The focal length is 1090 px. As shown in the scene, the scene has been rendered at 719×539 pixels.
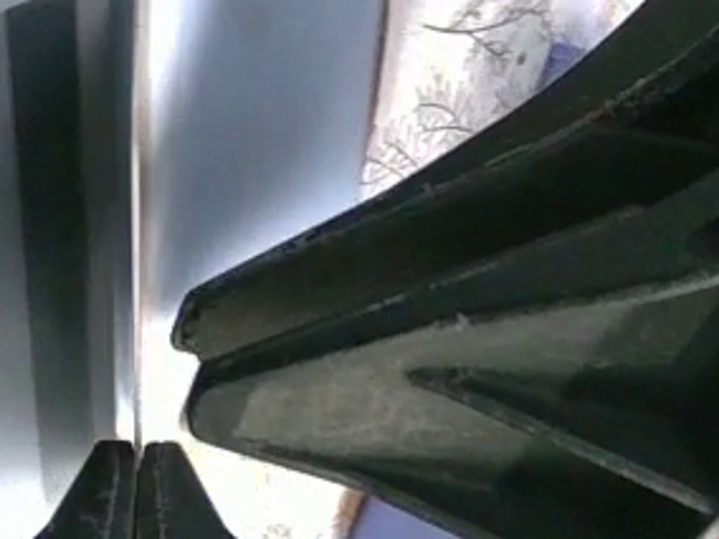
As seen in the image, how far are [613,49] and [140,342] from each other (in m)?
0.090

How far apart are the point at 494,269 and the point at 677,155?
0.039 metres

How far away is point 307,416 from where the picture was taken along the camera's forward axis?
16.4cm

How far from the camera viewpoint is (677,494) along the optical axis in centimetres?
16.8

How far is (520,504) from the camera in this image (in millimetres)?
178

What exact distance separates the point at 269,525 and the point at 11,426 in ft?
0.461

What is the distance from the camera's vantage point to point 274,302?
0.179m

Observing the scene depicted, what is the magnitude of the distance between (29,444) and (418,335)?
0.061m

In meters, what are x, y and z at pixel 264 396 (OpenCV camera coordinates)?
(-0.015, 0.019, 0.161)

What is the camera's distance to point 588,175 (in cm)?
17.8

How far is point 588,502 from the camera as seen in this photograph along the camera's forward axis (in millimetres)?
179

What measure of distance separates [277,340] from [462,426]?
0.101 ft

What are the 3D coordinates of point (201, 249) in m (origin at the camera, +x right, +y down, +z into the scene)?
(-0.028, -0.003, 0.188)

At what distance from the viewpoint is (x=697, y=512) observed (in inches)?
6.81

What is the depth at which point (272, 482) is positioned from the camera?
0.275 meters

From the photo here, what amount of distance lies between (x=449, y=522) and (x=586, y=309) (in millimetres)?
43

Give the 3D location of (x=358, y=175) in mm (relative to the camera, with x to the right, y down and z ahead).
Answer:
(-1, -19, 225)

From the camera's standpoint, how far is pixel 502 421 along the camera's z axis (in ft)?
0.539
